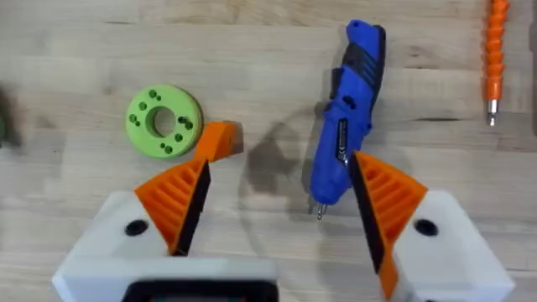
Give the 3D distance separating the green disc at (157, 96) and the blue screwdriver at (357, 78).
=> 23.1cm
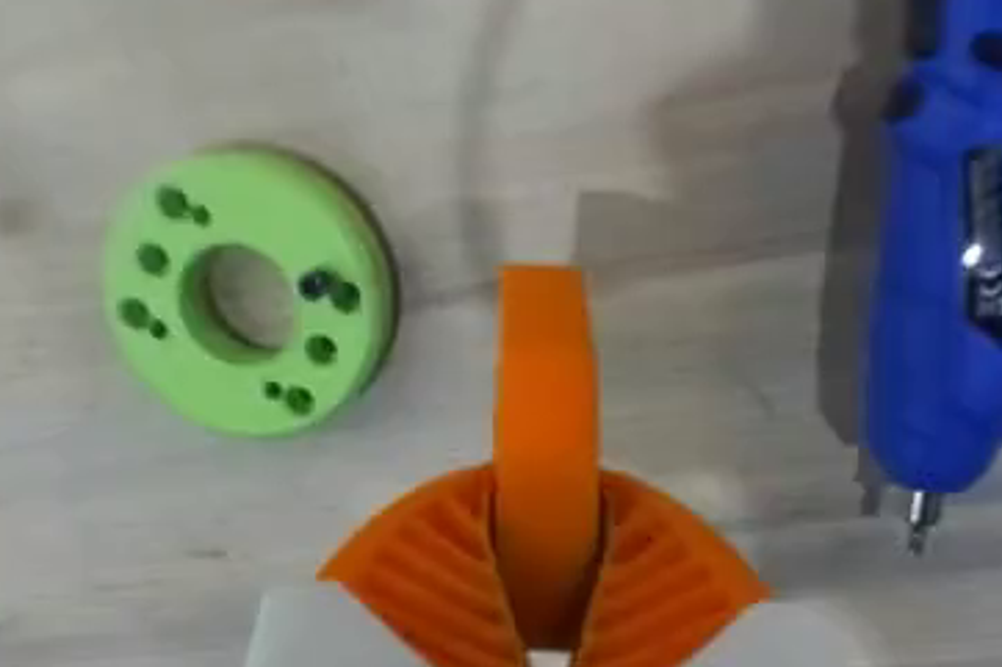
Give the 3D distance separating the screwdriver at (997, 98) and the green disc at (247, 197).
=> 20.3cm
